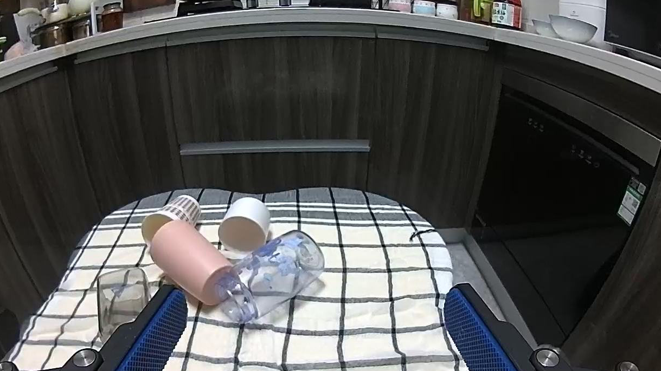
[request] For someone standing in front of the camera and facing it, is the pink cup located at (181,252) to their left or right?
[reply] right
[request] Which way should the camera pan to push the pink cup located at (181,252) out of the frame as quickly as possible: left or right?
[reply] right
